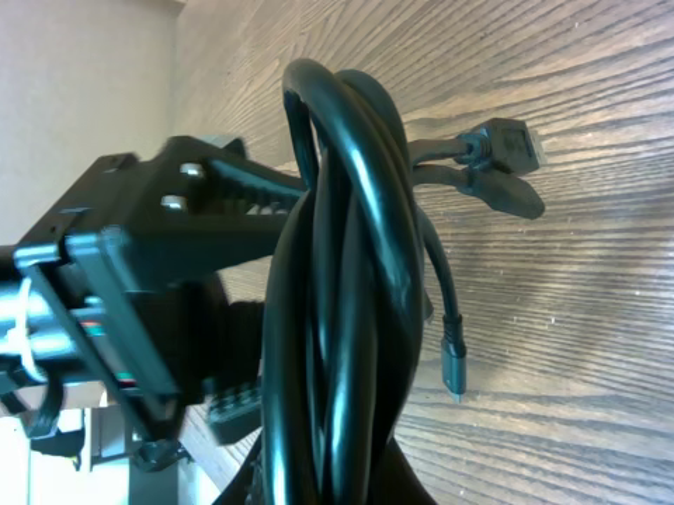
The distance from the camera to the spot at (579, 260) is 218 mm.
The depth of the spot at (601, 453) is 207 mm.
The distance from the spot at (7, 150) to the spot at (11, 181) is 53 mm.
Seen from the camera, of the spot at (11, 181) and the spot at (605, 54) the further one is the spot at (11, 181).
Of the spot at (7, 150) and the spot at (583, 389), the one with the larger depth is the spot at (7, 150).
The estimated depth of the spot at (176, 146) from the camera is 158 mm.
